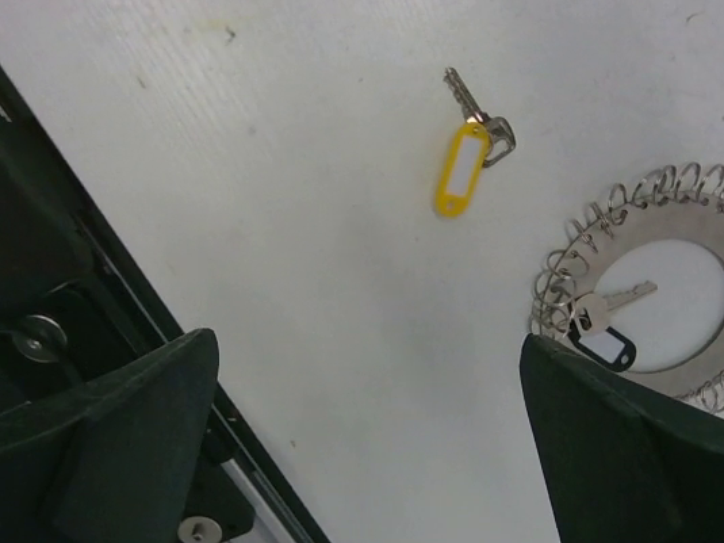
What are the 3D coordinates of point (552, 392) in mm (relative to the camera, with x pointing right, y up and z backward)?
(44, -28, -121)

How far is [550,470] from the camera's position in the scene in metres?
0.123

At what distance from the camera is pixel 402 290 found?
0.304 meters

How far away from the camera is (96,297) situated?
0.305m

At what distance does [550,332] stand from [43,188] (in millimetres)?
292

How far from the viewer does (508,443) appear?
342 mm

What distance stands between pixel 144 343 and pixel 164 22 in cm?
17.5

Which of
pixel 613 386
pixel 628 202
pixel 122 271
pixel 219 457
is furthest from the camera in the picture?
pixel 219 457

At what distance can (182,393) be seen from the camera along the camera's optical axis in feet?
0.403

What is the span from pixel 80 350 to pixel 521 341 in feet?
0.835

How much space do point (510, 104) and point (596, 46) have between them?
49 millimetres

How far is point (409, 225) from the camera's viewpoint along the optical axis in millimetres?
290

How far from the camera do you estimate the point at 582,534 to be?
104mm

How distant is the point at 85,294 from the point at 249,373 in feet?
0.332

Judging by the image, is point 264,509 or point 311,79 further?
point 264,509

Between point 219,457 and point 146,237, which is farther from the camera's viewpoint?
point 219,457

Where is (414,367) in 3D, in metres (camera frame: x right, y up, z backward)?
(0.032, -0.058, -0.322)

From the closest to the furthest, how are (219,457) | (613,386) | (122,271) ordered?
(613,386), (122,271), (219,457)

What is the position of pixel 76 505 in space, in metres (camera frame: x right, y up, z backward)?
(-0.043, -0.035, -0.080)

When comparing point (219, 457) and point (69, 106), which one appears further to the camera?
point (219, 457)

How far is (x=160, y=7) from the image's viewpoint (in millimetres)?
252

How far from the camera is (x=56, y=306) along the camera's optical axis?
29.3 cm

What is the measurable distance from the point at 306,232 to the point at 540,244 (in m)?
0.130
